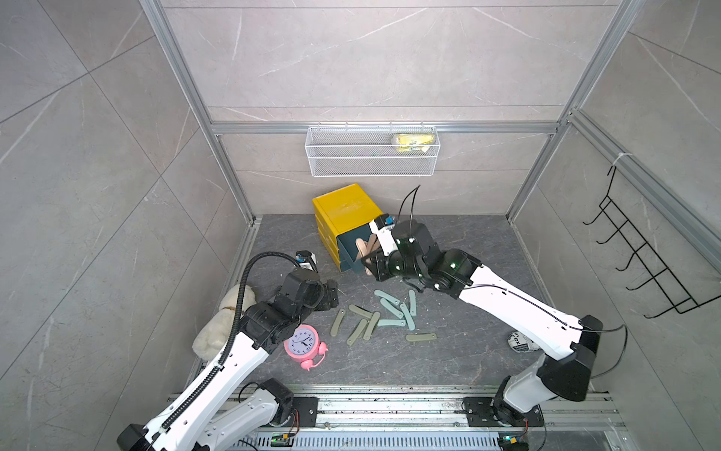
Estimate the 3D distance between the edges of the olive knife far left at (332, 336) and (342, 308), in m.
0.096
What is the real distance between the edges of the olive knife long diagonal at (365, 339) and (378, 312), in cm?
9.7
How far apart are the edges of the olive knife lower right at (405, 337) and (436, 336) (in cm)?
9.8
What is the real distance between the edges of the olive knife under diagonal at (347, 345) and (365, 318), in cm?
10.0
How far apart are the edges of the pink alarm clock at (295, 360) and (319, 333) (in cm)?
10.0
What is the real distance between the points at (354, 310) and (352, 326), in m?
0.059
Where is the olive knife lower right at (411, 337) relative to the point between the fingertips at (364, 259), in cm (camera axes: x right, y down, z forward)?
15.0, 26.3, 16.9
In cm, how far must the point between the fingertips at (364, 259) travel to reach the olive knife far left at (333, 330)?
32.2
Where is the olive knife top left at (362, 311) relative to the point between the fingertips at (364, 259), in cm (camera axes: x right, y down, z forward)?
-0.7, 19.6, 22.5
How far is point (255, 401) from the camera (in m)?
0.607
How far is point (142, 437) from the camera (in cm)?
38.6
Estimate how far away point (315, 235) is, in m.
1.157
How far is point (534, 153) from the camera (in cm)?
102.8
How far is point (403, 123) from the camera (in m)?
0.928
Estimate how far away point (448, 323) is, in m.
0.918
